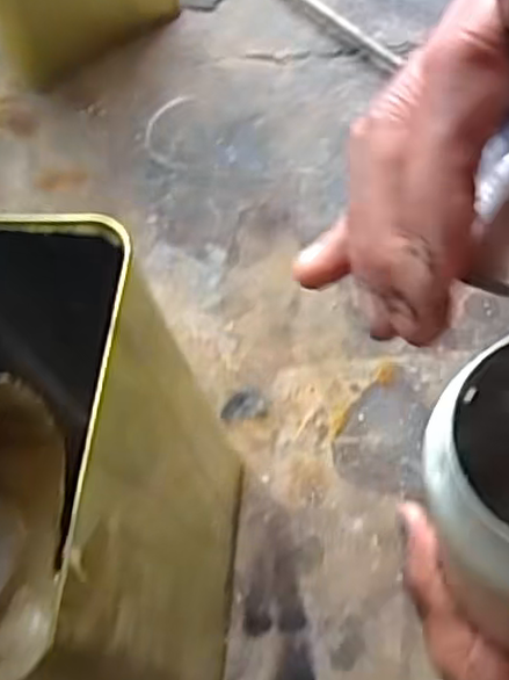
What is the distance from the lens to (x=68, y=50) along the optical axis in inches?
28.31

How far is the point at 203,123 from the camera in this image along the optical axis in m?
0.681

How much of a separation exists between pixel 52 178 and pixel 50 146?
36 mm

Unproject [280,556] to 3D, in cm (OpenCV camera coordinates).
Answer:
(1.9, 13.7, 50.9)

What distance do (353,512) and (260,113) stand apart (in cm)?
35.6

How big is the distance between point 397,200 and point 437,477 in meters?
0.121

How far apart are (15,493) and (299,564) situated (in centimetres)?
28.2

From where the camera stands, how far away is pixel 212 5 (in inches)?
29.70

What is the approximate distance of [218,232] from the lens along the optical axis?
630mm

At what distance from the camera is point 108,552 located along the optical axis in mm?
286

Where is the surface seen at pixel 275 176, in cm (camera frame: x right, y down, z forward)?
(2.0, -13.7, 64.9)

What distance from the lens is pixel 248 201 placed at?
63.9cm

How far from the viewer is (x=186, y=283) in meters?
0.614

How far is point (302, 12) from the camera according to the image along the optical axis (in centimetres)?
74.0

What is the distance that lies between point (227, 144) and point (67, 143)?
0.466 ft

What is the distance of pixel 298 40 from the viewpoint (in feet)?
2.371

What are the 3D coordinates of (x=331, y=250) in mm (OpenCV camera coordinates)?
(21, -25, 208)

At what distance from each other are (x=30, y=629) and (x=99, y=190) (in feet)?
1.523
